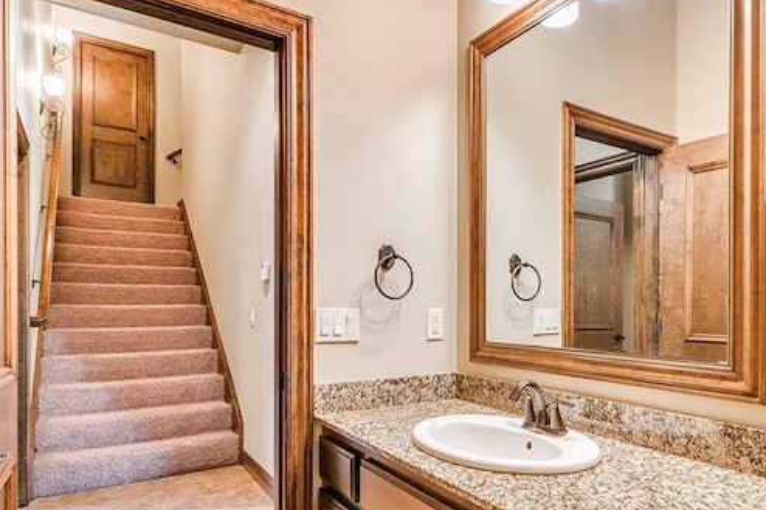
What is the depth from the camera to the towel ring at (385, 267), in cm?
193.2
